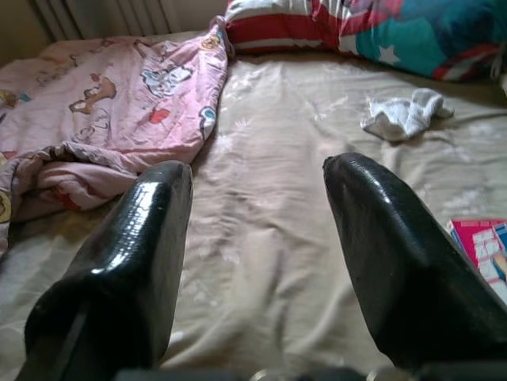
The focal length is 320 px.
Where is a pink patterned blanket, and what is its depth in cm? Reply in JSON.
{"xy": [97, 110], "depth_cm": 79.7}
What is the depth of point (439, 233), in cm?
6.0
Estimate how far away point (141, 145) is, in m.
0.679
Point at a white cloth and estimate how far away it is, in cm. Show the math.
Pixel: (398, 118)
Endpoints: (363, 127), (444, 105)
Apparent span = √((444 - 363)² + (127 - 105)²) = 84 px
Physical span ≈ 17.1 cm
Distance from the camera = focal length × physical span / apparent span = 320 × 17.1 / 84 = 65.1 cm
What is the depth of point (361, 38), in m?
0.799
